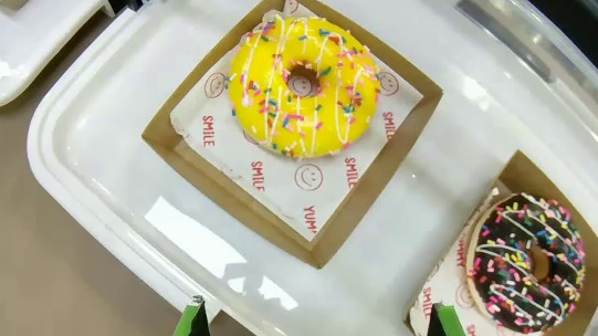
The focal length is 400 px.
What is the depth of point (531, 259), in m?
0.224
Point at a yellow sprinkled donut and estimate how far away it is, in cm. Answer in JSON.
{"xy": [303, 82], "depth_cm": 24.4}
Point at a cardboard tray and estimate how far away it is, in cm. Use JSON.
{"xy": [317, 250], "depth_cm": 23.4}
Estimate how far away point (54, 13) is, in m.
0.245
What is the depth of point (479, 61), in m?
0.283
